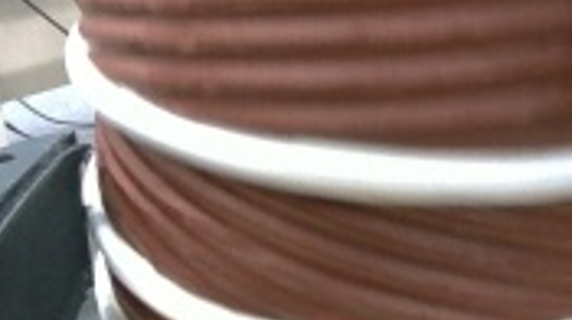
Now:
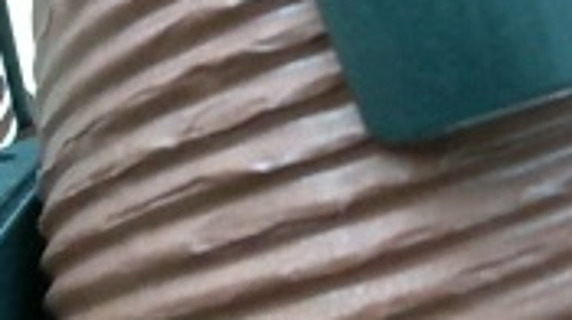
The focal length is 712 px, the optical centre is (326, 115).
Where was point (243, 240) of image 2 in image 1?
moved
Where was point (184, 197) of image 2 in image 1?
moved
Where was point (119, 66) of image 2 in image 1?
moved
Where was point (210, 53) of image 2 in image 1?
moved
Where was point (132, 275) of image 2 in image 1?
moved
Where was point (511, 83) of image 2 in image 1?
moved
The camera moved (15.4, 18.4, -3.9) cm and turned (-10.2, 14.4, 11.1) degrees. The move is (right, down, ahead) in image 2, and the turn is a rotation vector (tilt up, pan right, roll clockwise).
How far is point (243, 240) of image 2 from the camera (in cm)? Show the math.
Same point in image 1: it moved, so can't triangulate
Depth by eye ~ 5.0 cm
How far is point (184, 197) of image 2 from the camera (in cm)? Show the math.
Same point in image 1: it moved, so can't triangulate
Depth by eye ~ 5.2 cm
